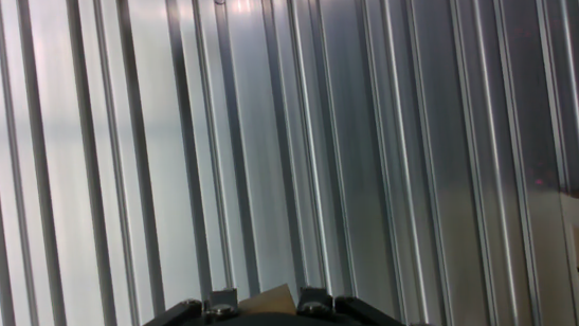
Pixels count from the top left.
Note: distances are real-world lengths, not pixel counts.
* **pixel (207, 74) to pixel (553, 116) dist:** 302 millimetres
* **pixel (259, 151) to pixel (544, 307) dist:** 280 millimetres
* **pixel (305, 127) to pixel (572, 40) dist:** 248 millimetres
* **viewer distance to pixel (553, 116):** 427 millimetres
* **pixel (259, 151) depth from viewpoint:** 402 millimetres
